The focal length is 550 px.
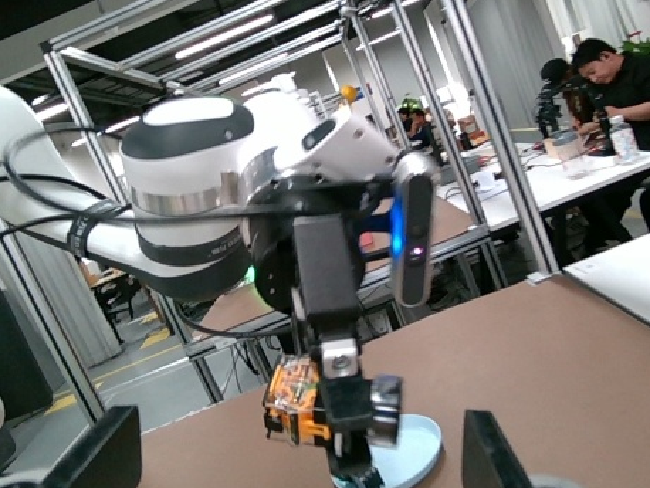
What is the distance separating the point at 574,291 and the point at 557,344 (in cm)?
22.9

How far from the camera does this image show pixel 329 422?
0.34 metres

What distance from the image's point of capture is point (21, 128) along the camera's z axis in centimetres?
52.0

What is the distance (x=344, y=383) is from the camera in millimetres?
355

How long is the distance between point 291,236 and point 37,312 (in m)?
1.19

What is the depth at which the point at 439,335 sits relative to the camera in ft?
4.16

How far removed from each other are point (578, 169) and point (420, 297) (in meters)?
2.07

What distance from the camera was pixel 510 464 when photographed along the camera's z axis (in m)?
0.12

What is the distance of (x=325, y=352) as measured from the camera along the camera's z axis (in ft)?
1.18

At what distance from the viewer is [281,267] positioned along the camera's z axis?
0.42 metres

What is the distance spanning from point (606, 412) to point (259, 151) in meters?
0.66

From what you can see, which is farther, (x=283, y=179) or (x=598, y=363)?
(x=598, y=363)

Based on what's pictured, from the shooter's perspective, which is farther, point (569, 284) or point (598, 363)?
point (569, 284)

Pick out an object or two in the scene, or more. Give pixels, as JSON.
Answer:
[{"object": "switch", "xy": [369, 480]}]

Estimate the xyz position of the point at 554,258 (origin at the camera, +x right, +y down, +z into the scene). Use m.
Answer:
(0.561, 0.036, 1.325)

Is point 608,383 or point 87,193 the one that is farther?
point 608,383

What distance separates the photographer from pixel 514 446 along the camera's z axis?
2.630 feet

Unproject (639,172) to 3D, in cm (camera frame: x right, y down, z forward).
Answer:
(117.7, -26.9, 199.8)
